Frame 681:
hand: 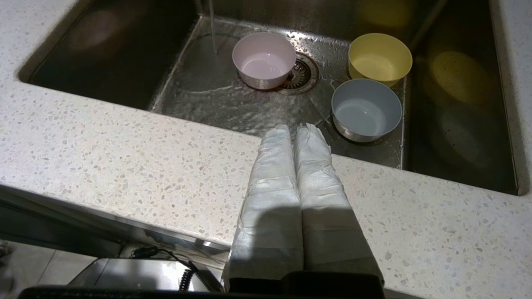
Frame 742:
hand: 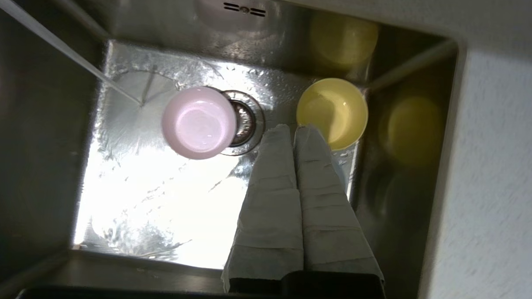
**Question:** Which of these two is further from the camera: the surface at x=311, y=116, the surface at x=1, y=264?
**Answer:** The surface at x=311, y=116.

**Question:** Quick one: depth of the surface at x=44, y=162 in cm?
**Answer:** About 39 centimeters.

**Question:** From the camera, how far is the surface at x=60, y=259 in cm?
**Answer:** About 44 centimeters.

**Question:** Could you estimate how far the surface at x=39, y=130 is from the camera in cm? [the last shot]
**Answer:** About 38 centimeters.

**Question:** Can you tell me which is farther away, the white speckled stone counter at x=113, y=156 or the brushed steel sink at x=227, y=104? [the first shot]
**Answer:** The brushed steel sink.

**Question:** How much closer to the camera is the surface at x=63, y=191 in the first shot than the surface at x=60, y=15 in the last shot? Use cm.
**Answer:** 14 centimeters.

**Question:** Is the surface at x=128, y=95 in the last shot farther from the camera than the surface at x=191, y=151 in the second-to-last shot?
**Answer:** Yes.

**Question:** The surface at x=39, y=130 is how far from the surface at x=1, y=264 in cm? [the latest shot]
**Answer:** About 18 centimeters.

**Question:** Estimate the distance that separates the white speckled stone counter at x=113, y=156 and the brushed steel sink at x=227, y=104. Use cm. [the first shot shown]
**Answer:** About 31 centimeters.

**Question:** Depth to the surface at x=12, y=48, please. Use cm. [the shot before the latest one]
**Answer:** About 31 centimeters.

